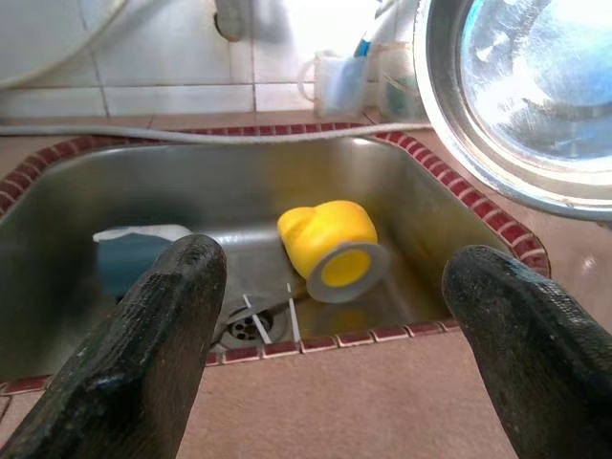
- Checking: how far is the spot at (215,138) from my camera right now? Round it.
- About 0.45 m.
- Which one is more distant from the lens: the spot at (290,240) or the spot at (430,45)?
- The spot at (290,240).
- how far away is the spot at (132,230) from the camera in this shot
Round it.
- About 0.42 m.
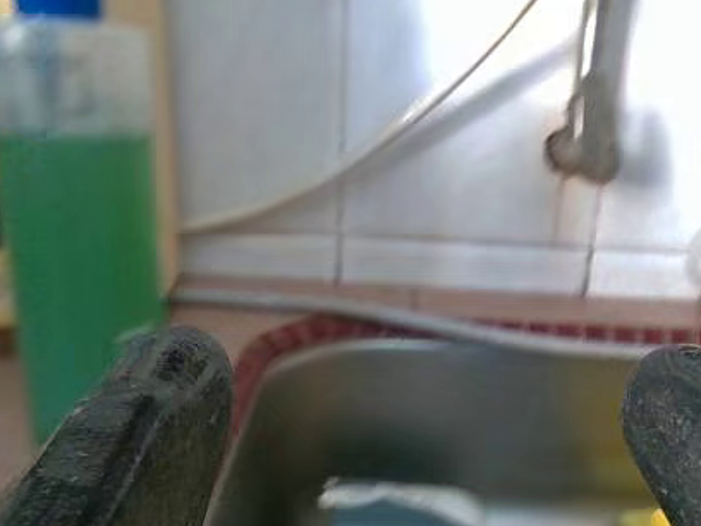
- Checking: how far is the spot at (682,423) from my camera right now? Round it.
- About 0.09 m.
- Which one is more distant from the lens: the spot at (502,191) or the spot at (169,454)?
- The spot at (502,191).
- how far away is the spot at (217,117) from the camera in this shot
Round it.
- About 0.50 m.
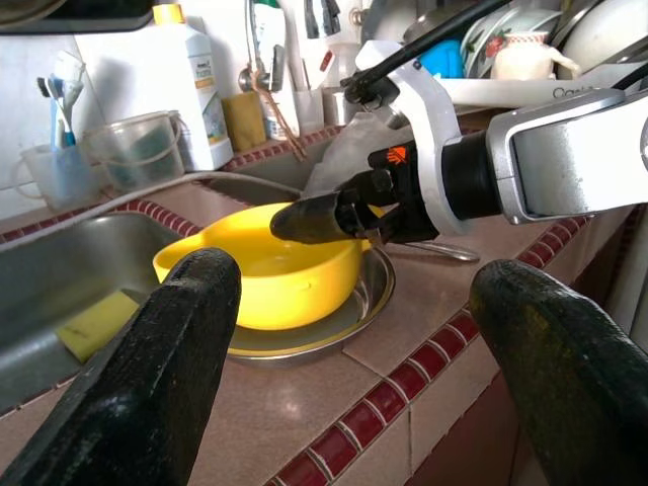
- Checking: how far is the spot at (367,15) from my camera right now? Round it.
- About 0.81 m.
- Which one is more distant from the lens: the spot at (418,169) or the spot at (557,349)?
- The spot at (418,169).
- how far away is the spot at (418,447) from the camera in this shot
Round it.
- About 0.25 m.
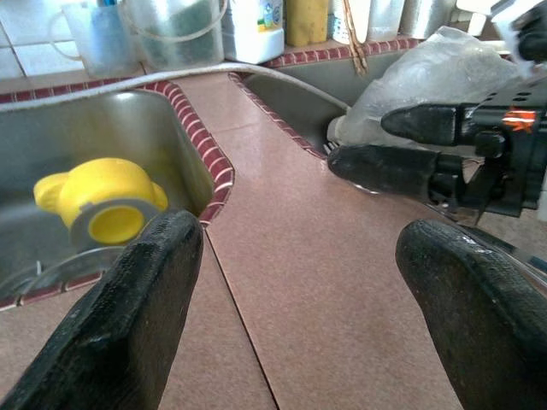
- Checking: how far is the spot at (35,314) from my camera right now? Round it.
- About 0.16 m.
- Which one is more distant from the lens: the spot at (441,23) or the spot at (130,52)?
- The spot at (441,23).
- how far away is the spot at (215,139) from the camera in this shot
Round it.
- About 0.30 m.
